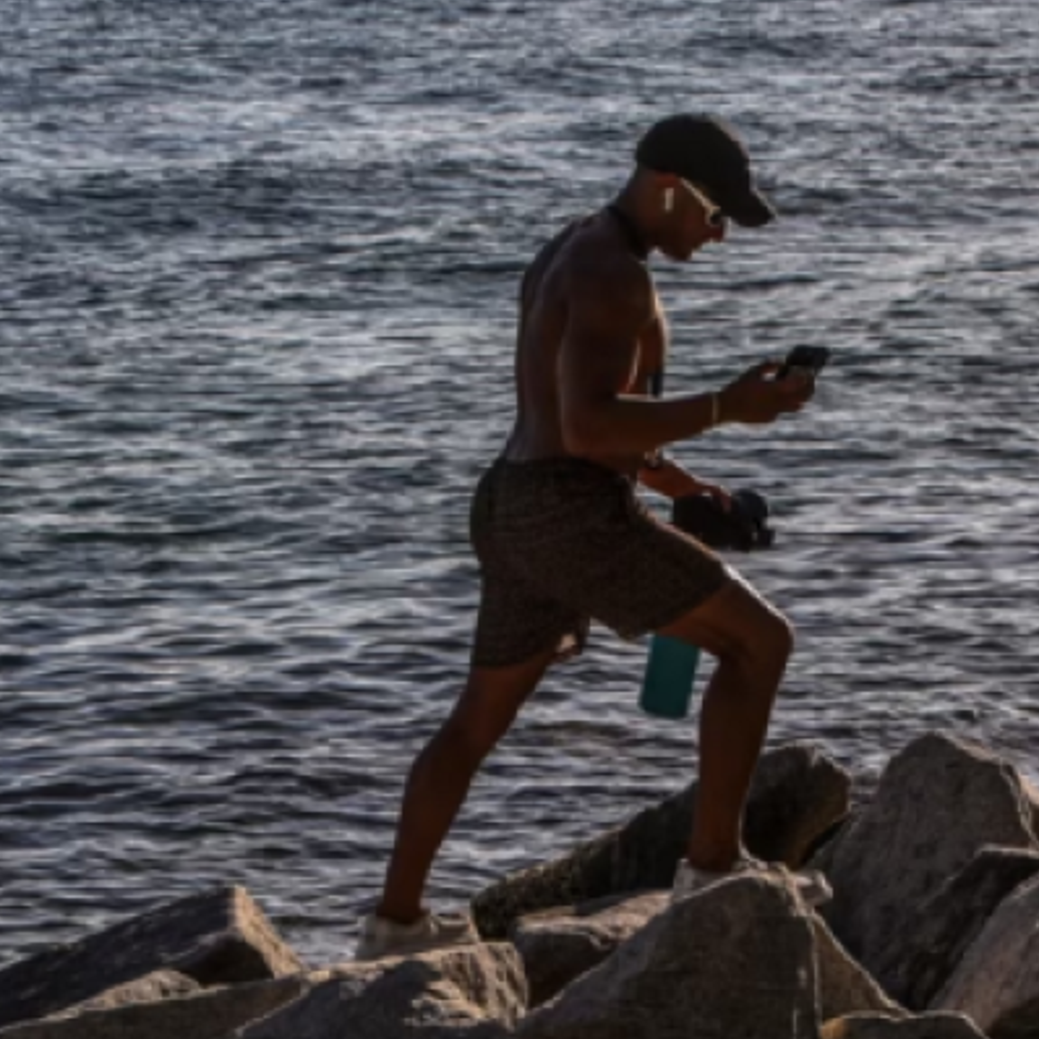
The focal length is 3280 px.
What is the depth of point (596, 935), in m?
7.293
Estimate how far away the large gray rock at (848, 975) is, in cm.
685.5
